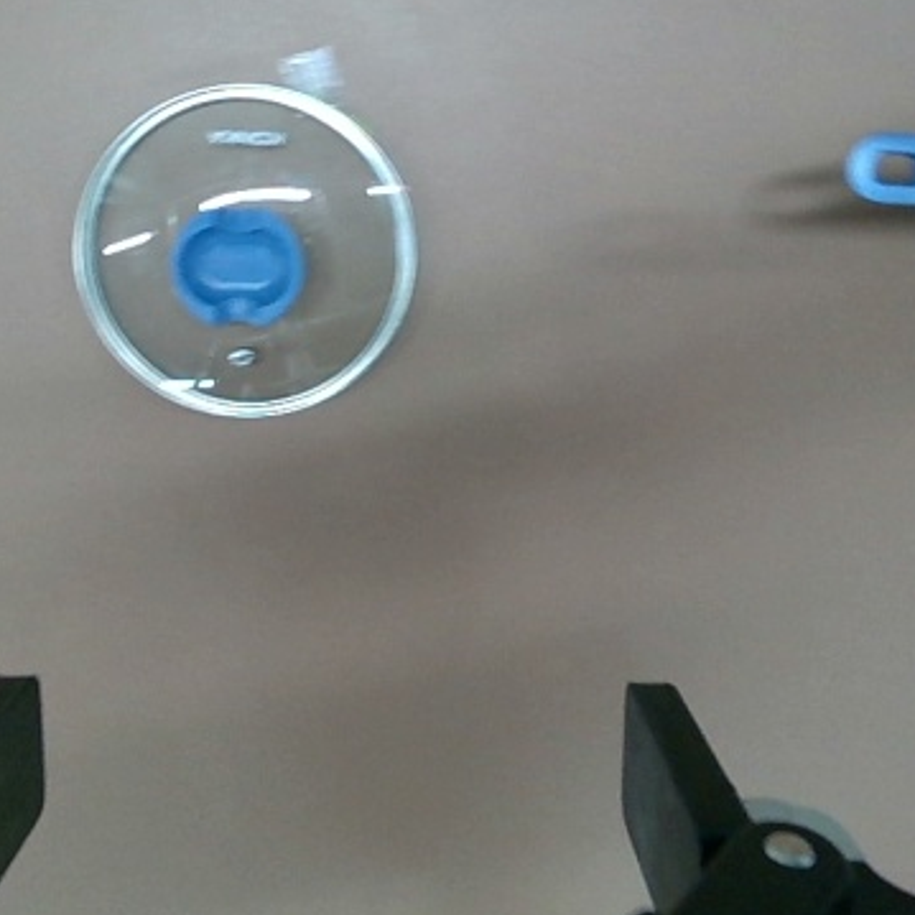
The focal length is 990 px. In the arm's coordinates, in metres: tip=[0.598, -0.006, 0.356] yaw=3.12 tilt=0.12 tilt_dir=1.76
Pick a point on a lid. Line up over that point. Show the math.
Lid: pixel (245, 251)
Spot straight below the gripper: (363, 306)
Gap right in the image ≈ -0.055 m
Gap up in the image ≈ 0.036 m
Image right, in the arm's axes = (cos(yaw), sin(yaw)) = (cos(3.12), sin(3.12)) = (-1.000, 0.022)
Image up, in the arm's axes = (-sin(yaw), cos(yaw)) = (-0.022, -1.000)
Move = gap right × image right + gap up × image up = -0.055 × (-1.000, 0.022) + 0.036 × (-0.022, -1.000) = (0.054, -0.037) m
Goal = tip + move = (0.598, -0.006) + (0.054, -0.037) = (0.652, -0.043) m
Length of the move = √(0.054² + (-0.037)²) = 0.065 m
Already lined up (within 0.02 m)? 0.065 ≥ 0.02, so no
